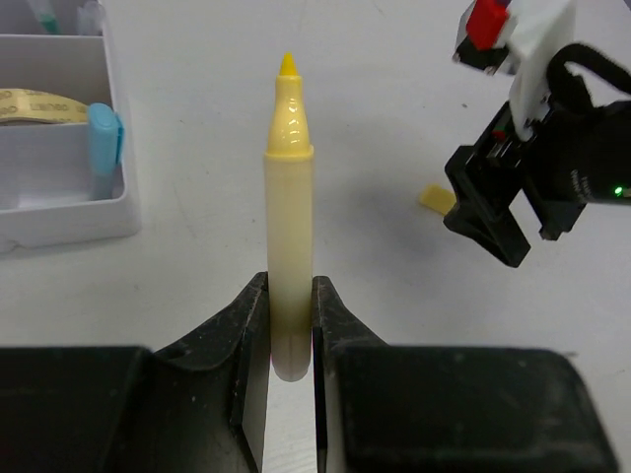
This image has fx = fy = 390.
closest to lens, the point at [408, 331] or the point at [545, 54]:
The point at [545, 54].
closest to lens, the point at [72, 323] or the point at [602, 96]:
The point at [72, 323].
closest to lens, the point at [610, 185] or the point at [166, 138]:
The point at [610, 185].
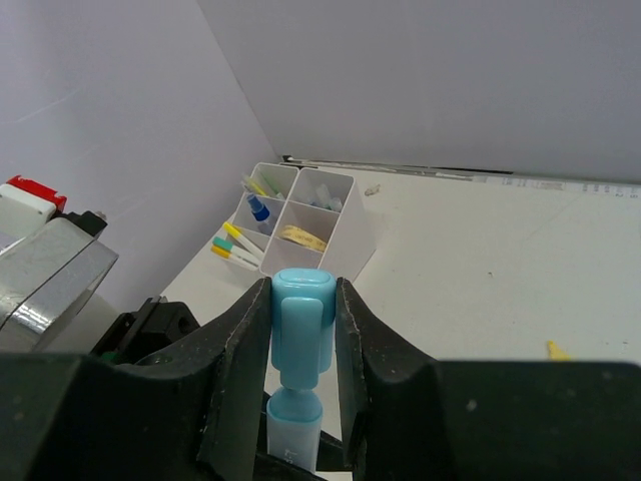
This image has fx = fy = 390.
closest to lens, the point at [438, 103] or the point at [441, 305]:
The point at [441, 305].
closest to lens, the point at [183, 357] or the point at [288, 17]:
The point at [183, 357].
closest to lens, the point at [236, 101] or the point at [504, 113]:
The point at [504, 113].
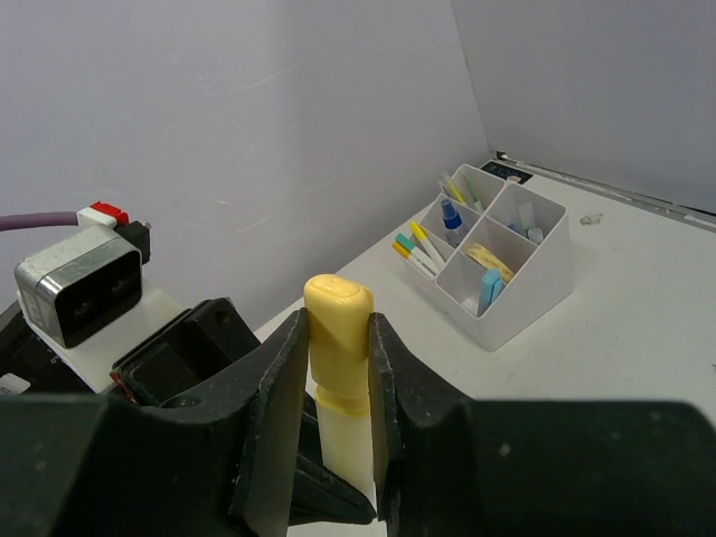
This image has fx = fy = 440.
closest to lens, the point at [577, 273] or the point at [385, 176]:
The point at [577, 273].
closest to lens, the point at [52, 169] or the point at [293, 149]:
The point at [52, 169].
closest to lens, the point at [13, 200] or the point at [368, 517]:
The point at [368, 517].
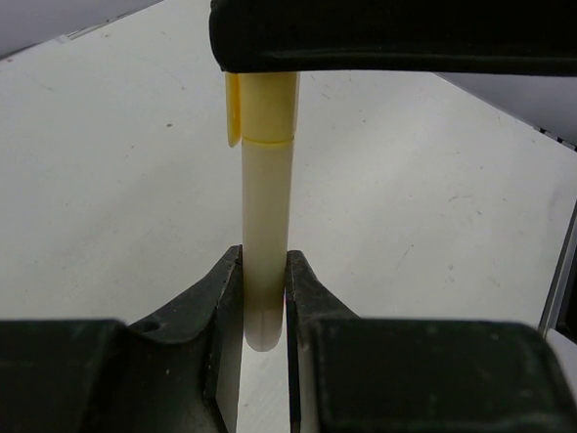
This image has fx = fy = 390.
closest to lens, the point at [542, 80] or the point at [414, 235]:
The point at [414, 235].
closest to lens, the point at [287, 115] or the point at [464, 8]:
The point at [464, 8].
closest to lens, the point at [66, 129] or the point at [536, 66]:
The point at [536, 66].
